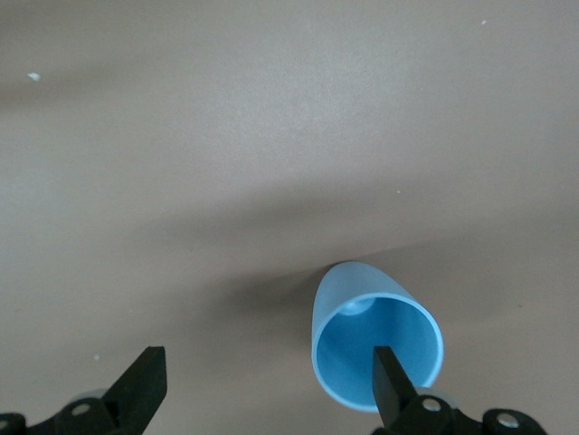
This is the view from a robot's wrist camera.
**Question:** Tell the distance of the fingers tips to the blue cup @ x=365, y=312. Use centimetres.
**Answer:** 16.9

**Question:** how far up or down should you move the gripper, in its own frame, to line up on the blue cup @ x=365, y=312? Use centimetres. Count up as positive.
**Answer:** -3.2

